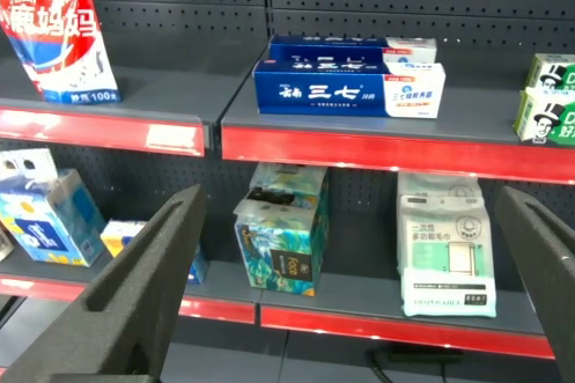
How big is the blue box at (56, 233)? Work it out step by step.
Real span ~ 18.9 cm
Opposite edges: (26, 179), (73, 264)
Apparent span = sqrt((73 - 26)**2 + (264 - 179)**2) = 97 px
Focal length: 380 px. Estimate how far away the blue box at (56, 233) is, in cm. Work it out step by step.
Distance from the camera = focal length * real span / apparent span = 380 * 18.9 / 97 = 74.0 cm
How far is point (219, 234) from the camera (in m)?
0.87
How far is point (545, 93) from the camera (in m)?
0.42
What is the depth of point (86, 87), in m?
0.48
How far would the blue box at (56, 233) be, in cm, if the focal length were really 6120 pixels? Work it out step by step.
Distance from the camera = focal length * real span / apparent span = 6120 * 18.9 / 97 = 1192.5 cm
